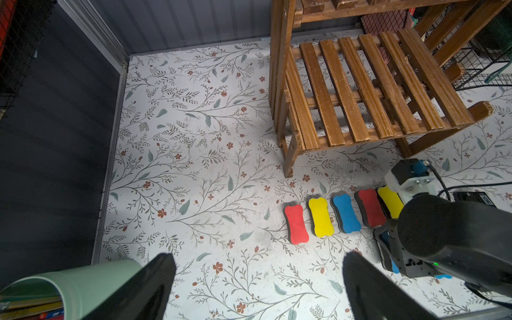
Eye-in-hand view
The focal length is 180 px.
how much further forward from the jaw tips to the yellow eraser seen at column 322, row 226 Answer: 20.0 centimeters along the approach axis.
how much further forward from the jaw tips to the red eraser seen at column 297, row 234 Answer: 19.0 centimeters along the approach axis.
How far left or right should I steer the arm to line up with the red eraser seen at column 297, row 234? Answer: 8.3 centimeters right, approximately.
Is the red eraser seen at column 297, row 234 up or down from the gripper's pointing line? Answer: It's down in the gripper's frame.
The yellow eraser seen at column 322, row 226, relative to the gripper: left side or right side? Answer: Right, no doubt.
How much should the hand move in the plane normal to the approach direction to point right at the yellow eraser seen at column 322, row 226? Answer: Go 13.3 centimeters right and 18.2 centimeters down.
